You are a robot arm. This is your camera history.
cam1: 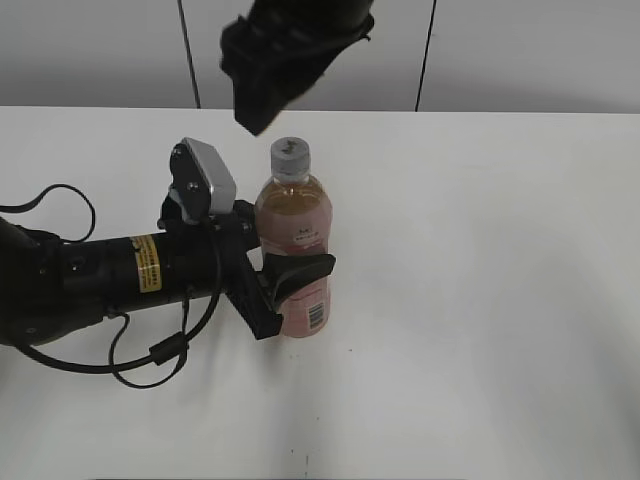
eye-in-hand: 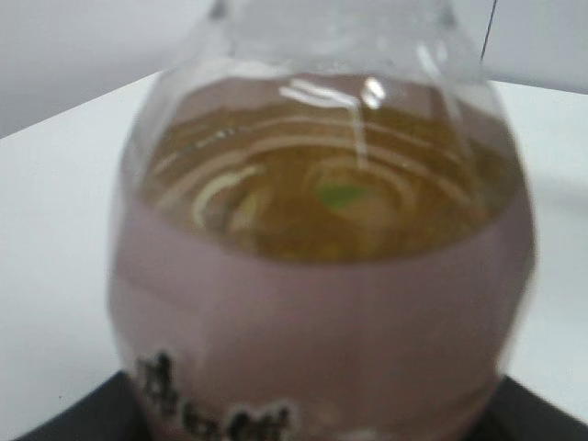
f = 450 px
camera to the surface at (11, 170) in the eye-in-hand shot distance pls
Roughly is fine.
approximately 30 centimetres
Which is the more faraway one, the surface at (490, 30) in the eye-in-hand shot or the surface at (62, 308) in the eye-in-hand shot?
the surface at (490, 30) in the eye-in-hand shot
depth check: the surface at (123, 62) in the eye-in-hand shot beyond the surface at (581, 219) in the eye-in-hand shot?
yes
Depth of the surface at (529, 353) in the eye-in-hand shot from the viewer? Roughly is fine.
approximately 20 centimetres
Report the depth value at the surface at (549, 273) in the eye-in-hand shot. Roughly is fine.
approximately 24 centimetres
